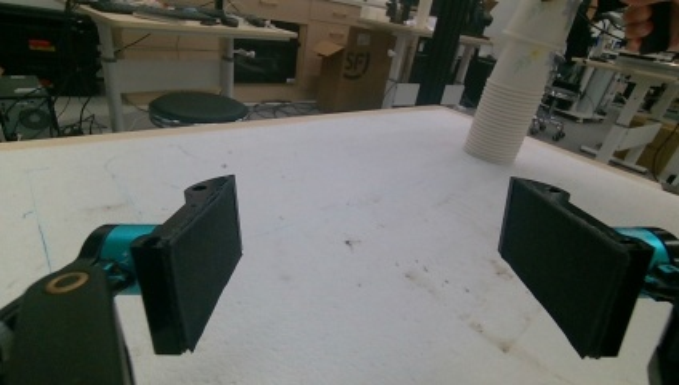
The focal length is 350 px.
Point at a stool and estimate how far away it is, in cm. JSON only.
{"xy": [183, 108], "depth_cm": 112.0}
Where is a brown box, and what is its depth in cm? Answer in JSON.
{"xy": [357, 61], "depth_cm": 258.1}
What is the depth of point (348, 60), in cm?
254.8
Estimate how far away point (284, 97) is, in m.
2.91
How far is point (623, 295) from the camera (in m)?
0.07
